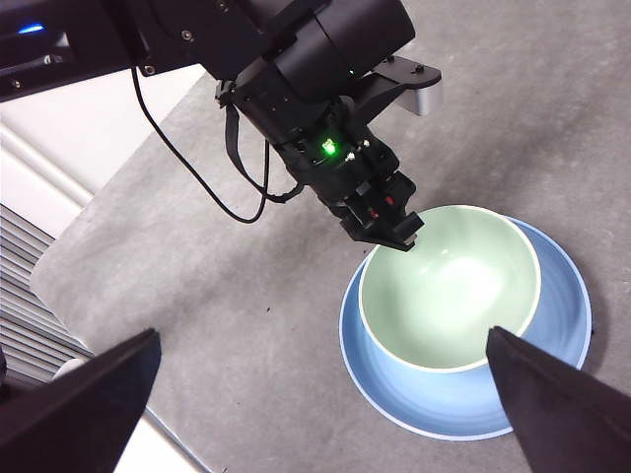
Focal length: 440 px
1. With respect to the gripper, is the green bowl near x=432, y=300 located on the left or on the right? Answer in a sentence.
The side of the gripper that the green bowl near x=432, y=300 is on is the right.
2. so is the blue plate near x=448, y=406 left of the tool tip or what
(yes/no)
no
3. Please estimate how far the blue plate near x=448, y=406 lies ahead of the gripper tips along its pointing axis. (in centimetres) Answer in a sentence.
The axial distance from the jaws to the blue plate near x=448, y=406 is 17 centimetres.
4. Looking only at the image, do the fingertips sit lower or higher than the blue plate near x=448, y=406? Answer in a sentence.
The fingertips are higher in the image.
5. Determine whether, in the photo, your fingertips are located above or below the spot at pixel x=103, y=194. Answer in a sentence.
The fingertips appear below the spot at pixel x=103, y=194 in the photo.
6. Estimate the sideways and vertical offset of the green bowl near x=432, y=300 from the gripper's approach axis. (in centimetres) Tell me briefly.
Go 10 centimetres right and 12 centimetres down.
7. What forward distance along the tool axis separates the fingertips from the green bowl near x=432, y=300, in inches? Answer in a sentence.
Along the gripper's pointing direction, the green bowl near x=432, y=300 lies ahead of the fingertips by 10 inches.
